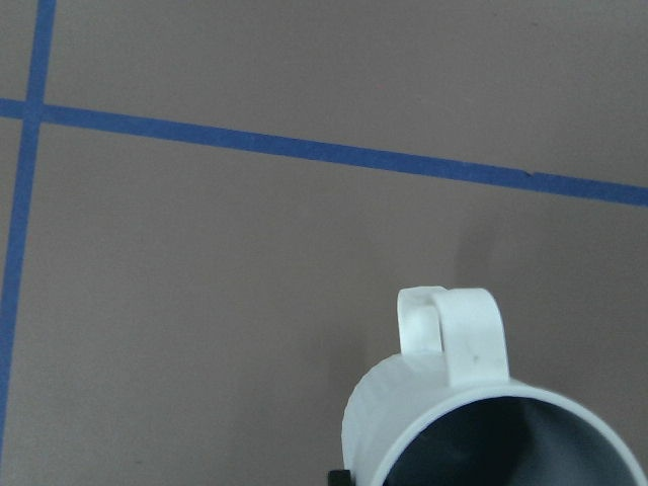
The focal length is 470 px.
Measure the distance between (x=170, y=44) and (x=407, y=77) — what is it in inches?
5.01

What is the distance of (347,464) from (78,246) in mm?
185

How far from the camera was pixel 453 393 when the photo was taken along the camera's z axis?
0.478 ft

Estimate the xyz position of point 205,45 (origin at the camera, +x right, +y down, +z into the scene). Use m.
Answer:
(-0.064, -0.107, 0.251)

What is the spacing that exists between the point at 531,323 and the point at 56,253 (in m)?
0.26

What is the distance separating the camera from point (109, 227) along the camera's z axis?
10.14 inches

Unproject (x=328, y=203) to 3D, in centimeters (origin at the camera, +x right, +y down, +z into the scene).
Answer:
(0.2, -2.3, 25.2)

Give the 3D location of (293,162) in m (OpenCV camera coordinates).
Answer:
(-0.017, -0.045, 0.252)

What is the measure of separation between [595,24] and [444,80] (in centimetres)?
8.2

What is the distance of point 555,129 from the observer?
0.24 m

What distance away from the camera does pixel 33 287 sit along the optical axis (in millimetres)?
261

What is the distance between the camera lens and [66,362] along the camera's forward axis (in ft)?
0.86

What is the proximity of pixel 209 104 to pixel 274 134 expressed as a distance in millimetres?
39

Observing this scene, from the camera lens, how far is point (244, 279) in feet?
0.84

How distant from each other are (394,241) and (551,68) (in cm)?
12.1

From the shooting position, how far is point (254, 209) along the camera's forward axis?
0.25m

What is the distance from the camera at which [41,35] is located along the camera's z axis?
25.4cm

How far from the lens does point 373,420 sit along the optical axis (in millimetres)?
163
